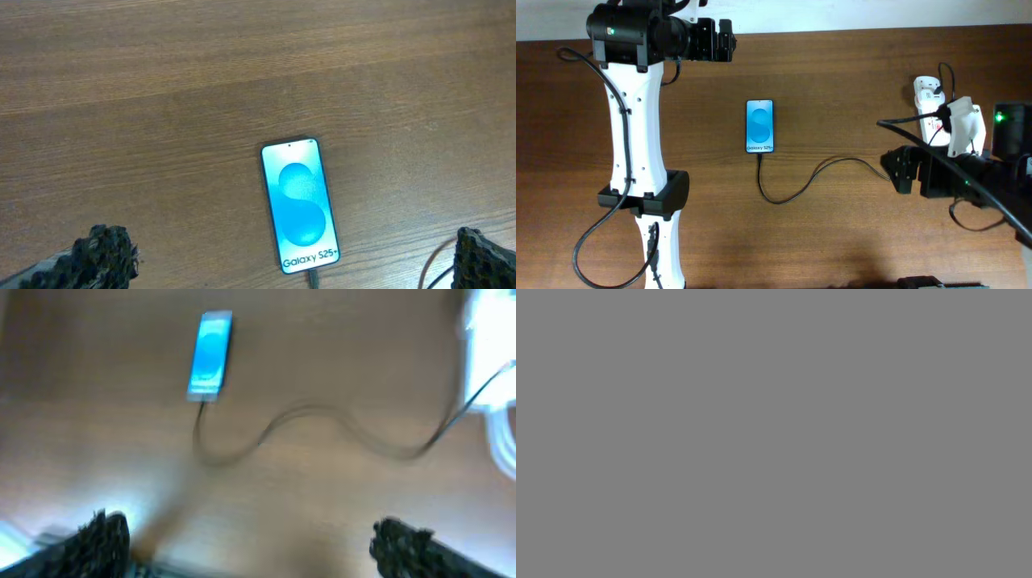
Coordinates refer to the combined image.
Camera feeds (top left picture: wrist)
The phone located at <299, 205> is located 335 millimeters from the end effector's fingertips.
